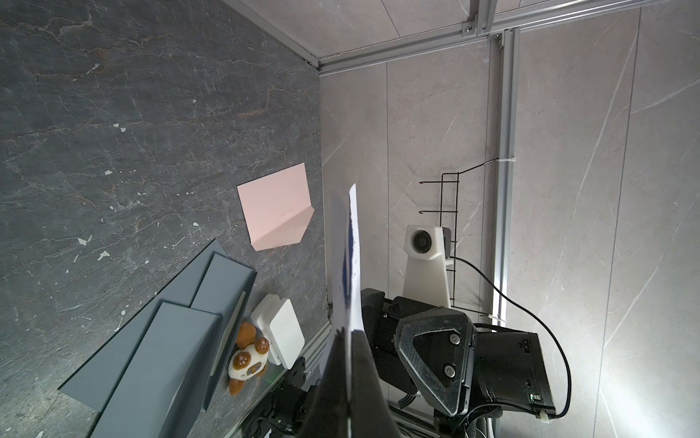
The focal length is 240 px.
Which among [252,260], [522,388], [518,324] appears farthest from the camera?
[518,324]

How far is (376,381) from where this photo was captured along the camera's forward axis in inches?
2.73

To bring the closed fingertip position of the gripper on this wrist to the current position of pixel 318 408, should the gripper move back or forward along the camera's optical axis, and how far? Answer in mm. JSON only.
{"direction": "back", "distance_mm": 34}

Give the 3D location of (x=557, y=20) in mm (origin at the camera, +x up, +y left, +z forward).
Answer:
(370, -438, 512)

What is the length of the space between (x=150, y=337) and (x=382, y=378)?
1.052 ft

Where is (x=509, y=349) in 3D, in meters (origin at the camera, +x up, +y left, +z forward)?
(-0.118, -0.144, 0.220)

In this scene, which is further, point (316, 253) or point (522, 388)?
point (316, 253)

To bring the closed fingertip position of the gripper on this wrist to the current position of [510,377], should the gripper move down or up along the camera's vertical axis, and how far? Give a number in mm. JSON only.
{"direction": "down", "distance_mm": 85}

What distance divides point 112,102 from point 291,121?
1.118 feet

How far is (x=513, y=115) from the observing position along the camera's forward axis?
55.5 cm

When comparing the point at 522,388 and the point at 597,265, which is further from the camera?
the point at 597,265

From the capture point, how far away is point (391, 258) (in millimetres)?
755

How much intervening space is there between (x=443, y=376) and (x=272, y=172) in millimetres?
469

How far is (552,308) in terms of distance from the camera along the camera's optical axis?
58.8 centimetres

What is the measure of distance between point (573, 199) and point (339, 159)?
0.601 m

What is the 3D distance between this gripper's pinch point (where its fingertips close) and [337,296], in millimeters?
20

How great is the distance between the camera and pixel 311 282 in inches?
27.20

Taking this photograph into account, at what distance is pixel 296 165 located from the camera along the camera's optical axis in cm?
60.9

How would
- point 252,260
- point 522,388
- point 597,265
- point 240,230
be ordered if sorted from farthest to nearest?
1. point 597,265
2. point 252,260
3. point 240,230
4. point 522,388

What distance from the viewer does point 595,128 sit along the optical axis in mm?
517

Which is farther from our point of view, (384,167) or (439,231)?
(384,167)

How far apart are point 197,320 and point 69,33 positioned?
36.5 cm

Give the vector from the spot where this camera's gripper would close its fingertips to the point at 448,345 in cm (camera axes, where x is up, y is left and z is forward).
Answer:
(-4.2, -7.2, 8.2)

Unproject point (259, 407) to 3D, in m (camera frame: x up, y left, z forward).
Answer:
(-0.385, 0.187, 0.507)

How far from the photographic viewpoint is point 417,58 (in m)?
0.650

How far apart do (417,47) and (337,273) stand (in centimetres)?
69.5

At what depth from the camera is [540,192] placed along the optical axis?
1.871 ft
